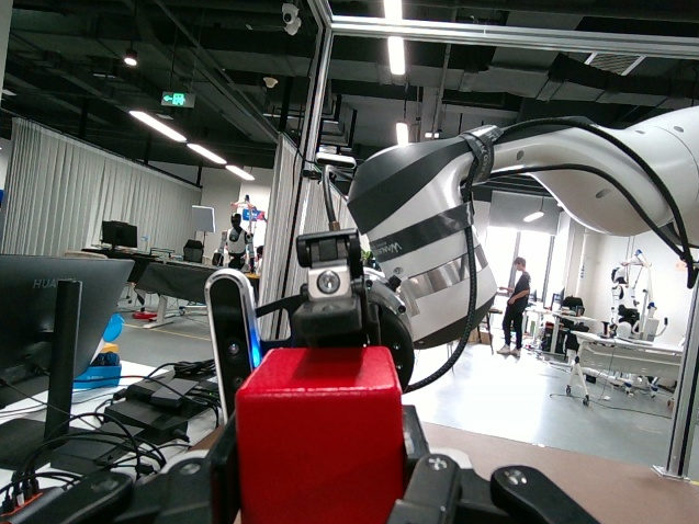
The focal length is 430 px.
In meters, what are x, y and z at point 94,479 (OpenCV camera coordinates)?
(-0.064, 0.055, 0.107)

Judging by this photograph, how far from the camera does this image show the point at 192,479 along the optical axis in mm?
110

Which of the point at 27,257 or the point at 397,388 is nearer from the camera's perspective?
the point at 397,388

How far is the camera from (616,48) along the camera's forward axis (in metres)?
1.205

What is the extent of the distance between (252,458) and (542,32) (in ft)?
4.732

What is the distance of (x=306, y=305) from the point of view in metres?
0.164

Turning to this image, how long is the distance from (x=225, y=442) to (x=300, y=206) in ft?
3.972

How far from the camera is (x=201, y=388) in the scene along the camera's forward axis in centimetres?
111.3

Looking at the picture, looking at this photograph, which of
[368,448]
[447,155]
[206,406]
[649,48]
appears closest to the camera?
[368,448]

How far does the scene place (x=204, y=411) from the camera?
3.611ft

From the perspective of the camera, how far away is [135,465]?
802 mm

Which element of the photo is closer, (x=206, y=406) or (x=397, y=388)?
(x=397, y=388)

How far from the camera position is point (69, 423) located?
3.052 ft

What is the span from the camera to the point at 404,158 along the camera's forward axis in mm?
381

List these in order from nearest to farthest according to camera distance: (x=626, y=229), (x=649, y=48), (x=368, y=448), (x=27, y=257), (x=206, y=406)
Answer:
(x=368, y=448), (x=626, y=229), (x=27, y=257), (x=206, y=406), (x=649, y=48)

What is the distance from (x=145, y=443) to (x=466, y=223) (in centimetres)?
82.3

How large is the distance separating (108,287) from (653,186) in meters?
1.097

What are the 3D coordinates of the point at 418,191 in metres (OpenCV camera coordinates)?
(0.061, -0.062, 0.373)

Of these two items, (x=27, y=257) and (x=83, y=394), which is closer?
(x=27, y=257)

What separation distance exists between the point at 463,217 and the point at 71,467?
32.42 inches

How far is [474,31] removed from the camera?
1.261 metres

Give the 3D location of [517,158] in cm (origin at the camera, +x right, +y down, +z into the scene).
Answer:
(17.0, -10.5, 42.9)

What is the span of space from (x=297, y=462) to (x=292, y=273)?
1.239m
